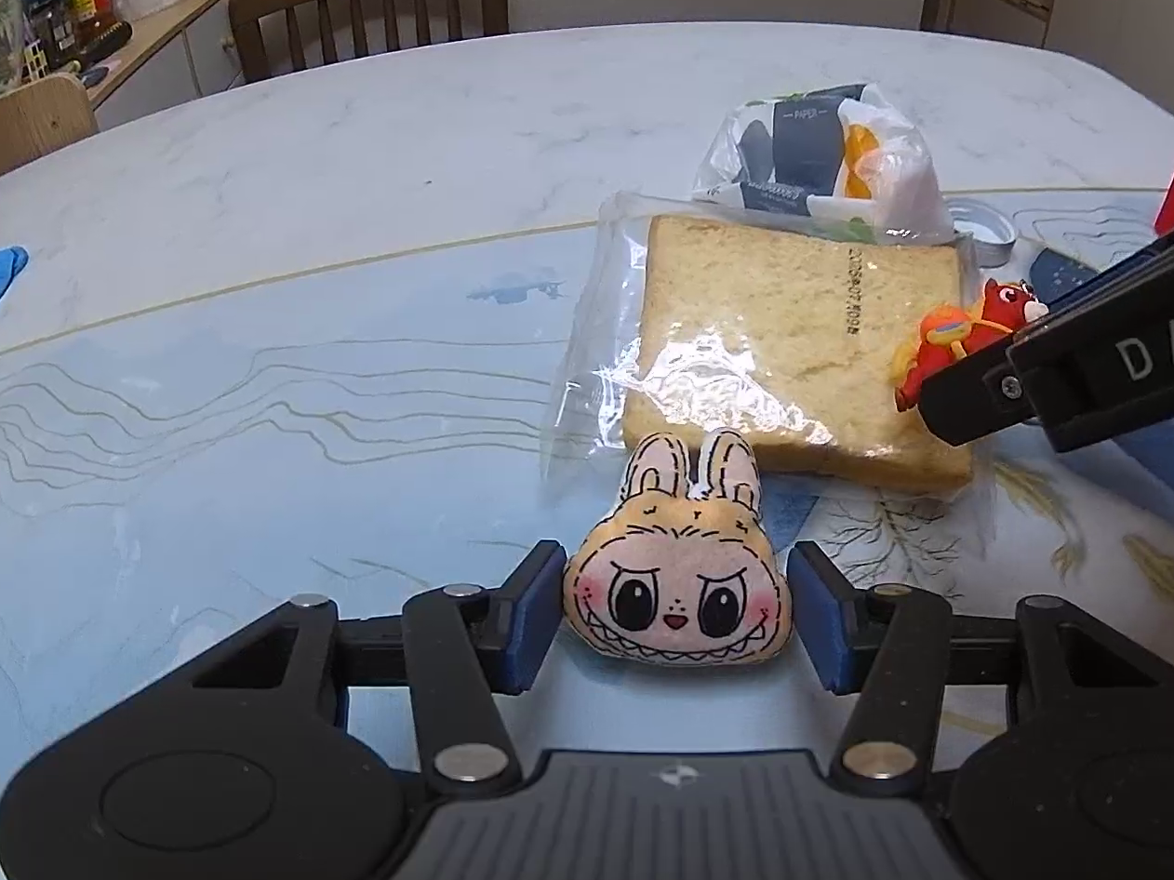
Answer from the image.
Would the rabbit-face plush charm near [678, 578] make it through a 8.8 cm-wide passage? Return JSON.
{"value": true}
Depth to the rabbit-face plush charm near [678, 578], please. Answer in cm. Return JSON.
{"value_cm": 14.1}
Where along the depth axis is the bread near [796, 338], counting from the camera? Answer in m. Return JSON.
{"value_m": 0.195}
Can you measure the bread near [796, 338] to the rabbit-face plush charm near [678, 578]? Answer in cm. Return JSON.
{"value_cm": 8.3}
